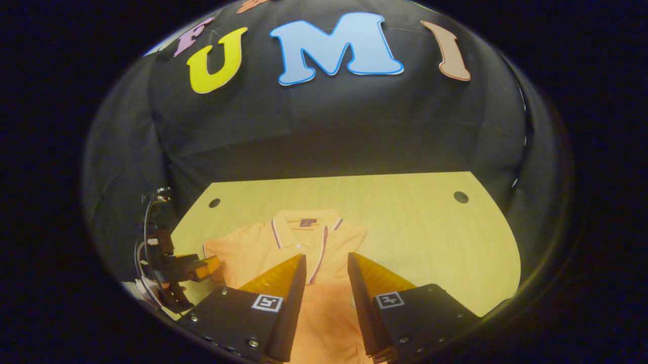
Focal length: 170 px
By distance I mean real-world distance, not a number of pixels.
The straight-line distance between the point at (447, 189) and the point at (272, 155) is 60.3 centimeters.
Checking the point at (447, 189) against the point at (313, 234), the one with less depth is the point at (313, 234).
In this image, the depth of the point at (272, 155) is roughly 54.0 centimeters.
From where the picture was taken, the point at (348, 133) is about 46.0 centimeters away.
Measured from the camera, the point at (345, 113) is 42.2 centimeters away.
